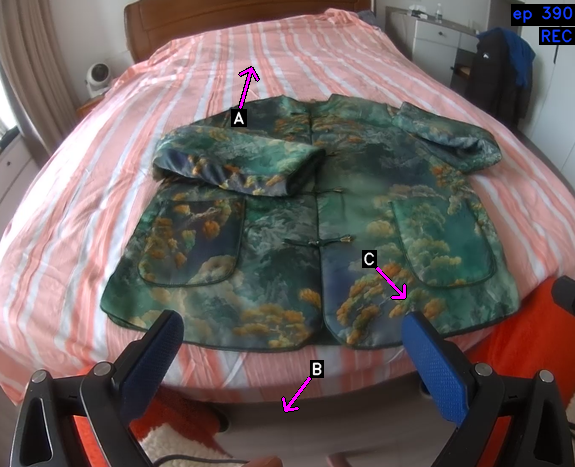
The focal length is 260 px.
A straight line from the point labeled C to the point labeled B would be 71.0 centimetres long.
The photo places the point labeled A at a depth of 100.6 centimetres.
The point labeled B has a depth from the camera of 74.1 centimetres.
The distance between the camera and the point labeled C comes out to 28.4 centimetres.
